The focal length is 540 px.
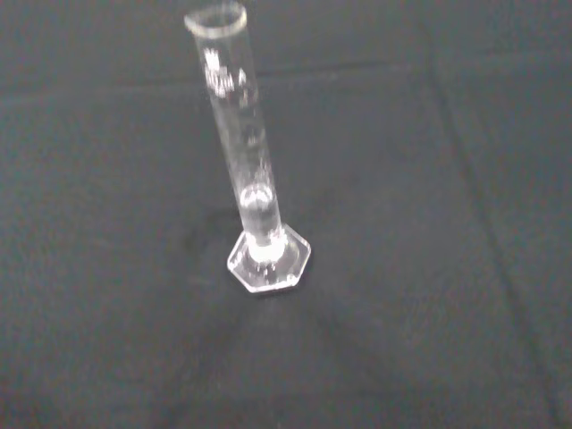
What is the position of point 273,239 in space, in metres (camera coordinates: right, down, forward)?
(-0.011, 0.017, 0.374)

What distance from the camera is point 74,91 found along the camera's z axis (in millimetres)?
571

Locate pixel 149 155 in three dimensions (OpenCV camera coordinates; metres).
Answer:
(-0.125, -0.054, 0.494)

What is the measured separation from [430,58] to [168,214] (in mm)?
308

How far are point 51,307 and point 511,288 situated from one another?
321 millimetres

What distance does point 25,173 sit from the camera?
49.3 cm

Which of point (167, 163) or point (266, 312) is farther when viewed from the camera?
point (167, 163)

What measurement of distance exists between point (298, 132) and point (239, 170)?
0.184m

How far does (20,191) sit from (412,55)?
1.298 feet

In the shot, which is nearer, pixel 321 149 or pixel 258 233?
pixel 258 233

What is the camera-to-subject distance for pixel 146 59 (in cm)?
59.9

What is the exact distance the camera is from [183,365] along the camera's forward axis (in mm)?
354

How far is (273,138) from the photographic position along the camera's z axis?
0.496 meters

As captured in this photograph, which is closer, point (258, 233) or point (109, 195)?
point (258, 233)

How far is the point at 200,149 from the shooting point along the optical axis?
493mm

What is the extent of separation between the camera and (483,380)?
1.086ft

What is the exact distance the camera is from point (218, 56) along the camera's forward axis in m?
0.265

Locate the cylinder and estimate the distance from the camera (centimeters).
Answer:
(246, 169), 32.3 centimeters
